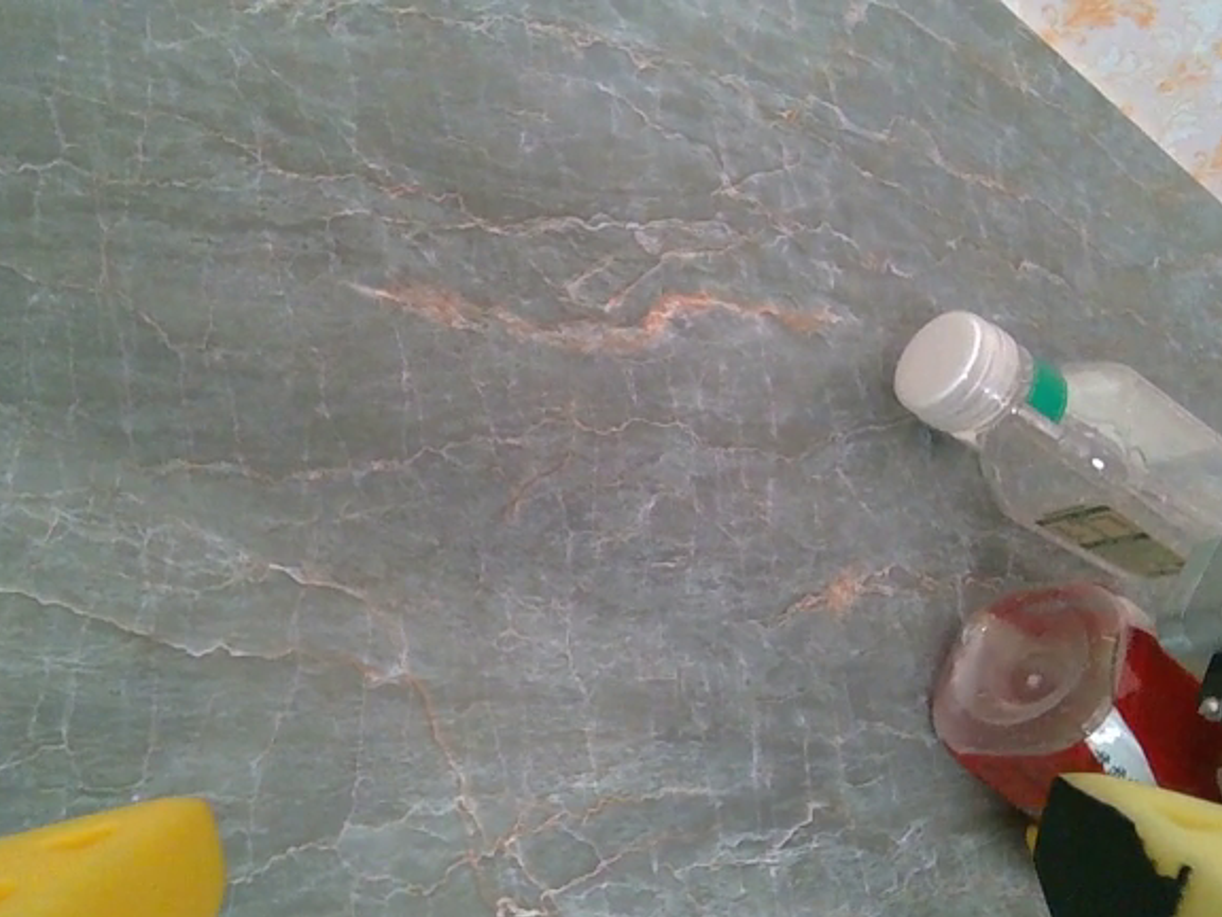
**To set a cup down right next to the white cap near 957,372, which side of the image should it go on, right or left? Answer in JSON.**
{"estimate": "right"}

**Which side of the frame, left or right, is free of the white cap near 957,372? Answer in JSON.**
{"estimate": "left"}

